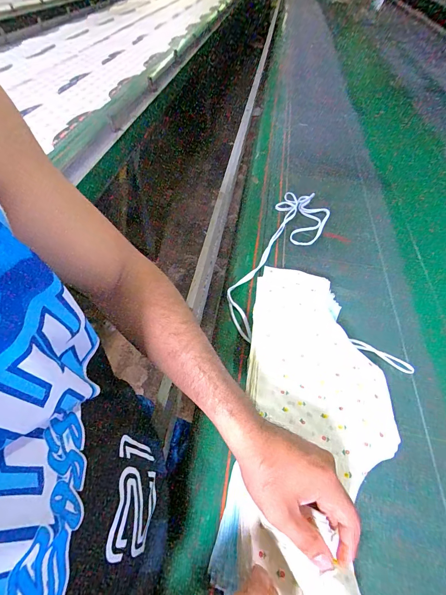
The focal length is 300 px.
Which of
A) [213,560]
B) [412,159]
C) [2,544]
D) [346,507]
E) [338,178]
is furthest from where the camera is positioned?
[338,178]

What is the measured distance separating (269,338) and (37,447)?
1.163ft

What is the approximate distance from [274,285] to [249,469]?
343 mm

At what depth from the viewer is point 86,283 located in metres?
0.306

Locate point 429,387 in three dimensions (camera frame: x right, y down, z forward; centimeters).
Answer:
(34.5, 15.0, 51.0)

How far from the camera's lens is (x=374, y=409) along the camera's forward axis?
1.377 feet

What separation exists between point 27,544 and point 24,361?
0.107m

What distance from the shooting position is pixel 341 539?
285mm

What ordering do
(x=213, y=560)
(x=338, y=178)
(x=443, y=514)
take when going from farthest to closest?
(x=338, y=178)
(x=443, y=514)
(x=213, y=560)

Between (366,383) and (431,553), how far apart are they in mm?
204

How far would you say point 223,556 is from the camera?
1.163ft

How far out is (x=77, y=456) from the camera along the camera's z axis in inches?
9.36

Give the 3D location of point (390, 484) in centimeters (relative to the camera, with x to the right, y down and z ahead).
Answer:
(22.6, 25.3, 41.3)

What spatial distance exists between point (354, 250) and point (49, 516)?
0.727 metres

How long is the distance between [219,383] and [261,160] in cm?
97.4

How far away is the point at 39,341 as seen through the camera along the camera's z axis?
0.201 metres

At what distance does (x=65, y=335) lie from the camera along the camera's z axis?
0.235 metres

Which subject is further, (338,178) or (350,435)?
(338,178)

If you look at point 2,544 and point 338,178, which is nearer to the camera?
point 2,544

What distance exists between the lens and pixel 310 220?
789 mm

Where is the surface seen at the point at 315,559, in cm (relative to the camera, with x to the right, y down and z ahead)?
(8.5, 24.0, 28.0)

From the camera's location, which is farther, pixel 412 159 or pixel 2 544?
pixel 412 159

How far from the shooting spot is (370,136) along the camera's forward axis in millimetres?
711
